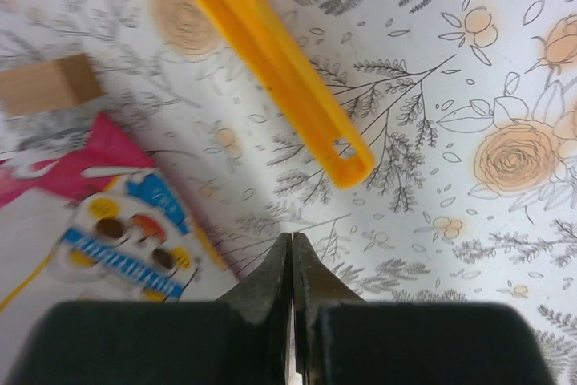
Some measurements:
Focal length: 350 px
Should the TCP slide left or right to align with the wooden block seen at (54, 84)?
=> Hmm, left.
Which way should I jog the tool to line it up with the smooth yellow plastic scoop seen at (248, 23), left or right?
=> Left, that's it.
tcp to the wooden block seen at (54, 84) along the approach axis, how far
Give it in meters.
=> That'd be 0.079 meters.
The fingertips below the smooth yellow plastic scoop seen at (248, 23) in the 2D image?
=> Yes.
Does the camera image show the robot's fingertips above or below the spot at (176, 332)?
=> In the camera image, the robot's fingertips are above the spot at (176, 332).
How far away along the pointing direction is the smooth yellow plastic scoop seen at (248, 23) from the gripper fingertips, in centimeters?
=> Around 8.4 centimeters to go.
